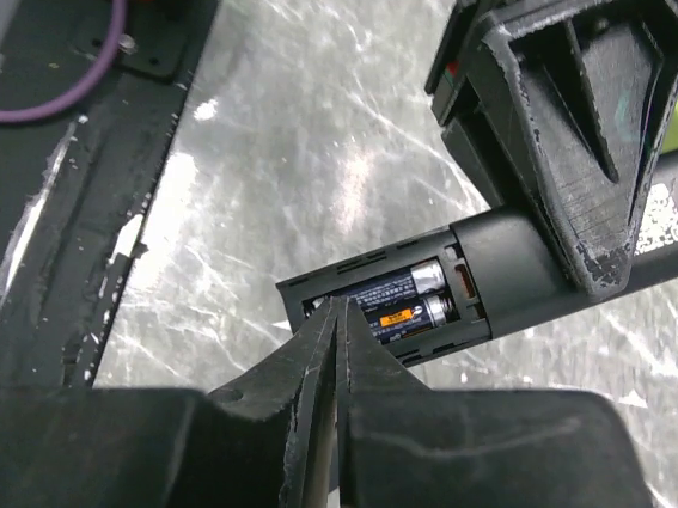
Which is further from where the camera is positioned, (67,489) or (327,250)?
(327,250)

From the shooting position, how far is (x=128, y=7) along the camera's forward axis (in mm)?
353

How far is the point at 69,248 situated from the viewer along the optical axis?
0.316 m

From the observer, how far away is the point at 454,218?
1.274 feet

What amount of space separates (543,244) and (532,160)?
26mm

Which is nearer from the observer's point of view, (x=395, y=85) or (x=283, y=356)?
(x=283, y=356)

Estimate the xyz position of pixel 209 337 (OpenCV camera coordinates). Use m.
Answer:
(-0.088, 0.057, 0.326)

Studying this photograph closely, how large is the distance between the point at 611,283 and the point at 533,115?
55 millimetres

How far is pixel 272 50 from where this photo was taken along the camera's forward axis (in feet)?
1.254

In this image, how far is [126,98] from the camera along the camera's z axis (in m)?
0.345

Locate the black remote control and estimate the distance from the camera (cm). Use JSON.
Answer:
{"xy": [526, 256], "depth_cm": 14.2}

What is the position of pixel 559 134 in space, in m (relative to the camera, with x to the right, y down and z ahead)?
(0.067, -0.036, 0.140)

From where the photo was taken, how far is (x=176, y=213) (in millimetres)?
339

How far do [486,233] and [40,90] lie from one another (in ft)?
1.085

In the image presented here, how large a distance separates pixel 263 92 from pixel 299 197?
9.0cm

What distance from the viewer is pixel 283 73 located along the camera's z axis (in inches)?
14.97

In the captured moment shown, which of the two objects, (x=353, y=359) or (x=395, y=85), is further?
(x=395, y=85)

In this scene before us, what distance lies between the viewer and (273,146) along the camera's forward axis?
36.5cm
